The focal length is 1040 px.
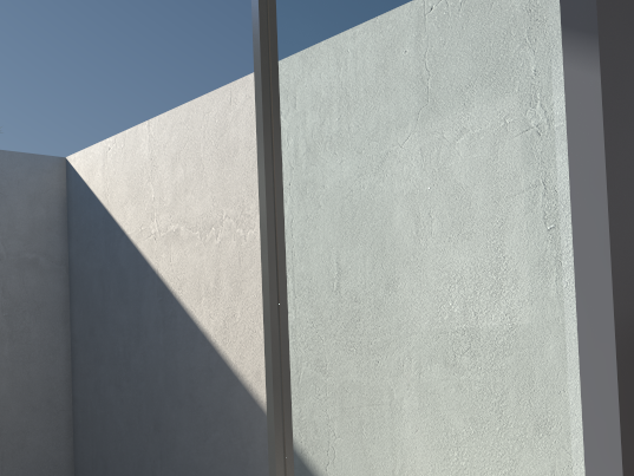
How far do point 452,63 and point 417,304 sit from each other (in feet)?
1.79

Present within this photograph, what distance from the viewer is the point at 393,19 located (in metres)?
2.23

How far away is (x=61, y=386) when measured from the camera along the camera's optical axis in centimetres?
791

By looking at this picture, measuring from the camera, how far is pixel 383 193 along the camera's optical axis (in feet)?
7.03

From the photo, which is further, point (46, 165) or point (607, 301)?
point (46, 165)

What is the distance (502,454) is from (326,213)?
0.69 meters

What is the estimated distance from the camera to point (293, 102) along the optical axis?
202cm

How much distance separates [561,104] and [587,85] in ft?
0.27

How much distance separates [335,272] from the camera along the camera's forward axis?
2.03 metres

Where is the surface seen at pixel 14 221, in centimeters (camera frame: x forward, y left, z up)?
(787, 230, 13)

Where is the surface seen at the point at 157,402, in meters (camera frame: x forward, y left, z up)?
(6.99, 1.08, -1.11)

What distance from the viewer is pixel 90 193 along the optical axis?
7.89m

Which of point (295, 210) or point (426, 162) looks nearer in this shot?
point (295, 210)

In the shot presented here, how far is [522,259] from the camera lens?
2.40 metres

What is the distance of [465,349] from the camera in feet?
7.34

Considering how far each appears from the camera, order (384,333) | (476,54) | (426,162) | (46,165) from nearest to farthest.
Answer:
(384,333) → (426,162) → (476,54) → (46,165)

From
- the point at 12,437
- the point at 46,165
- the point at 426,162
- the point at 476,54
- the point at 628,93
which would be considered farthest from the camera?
the point at 46,165

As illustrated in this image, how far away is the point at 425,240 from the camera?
2.20m

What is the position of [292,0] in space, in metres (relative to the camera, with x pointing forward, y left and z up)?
(2.06, 0.05, 0.45)

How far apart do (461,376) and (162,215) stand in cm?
507

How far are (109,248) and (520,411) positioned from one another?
5.66m

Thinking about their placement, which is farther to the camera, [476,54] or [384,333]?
[476,54]

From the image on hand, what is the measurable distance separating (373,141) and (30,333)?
6181mm
